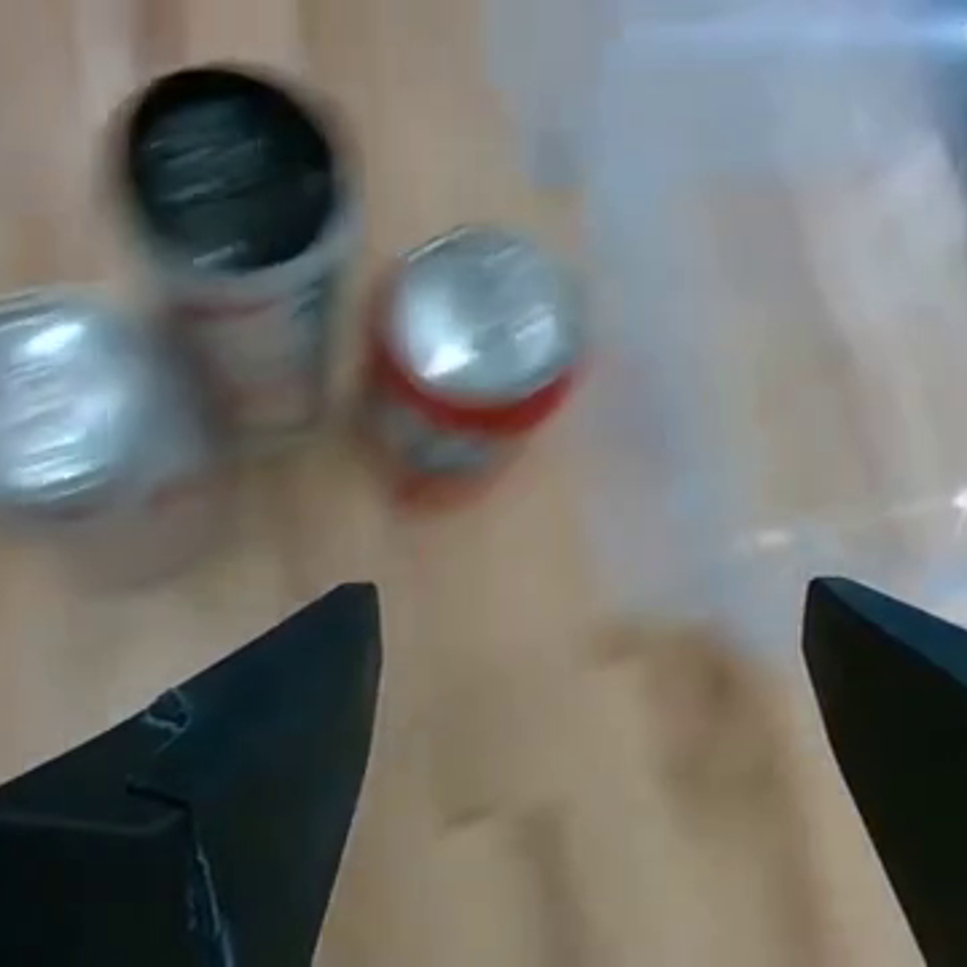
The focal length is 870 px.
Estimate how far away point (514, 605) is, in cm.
34.9
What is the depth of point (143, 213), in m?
0.19
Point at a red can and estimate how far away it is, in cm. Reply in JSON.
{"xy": [474, 331], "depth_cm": 24.0}
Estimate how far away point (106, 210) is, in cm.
34.5
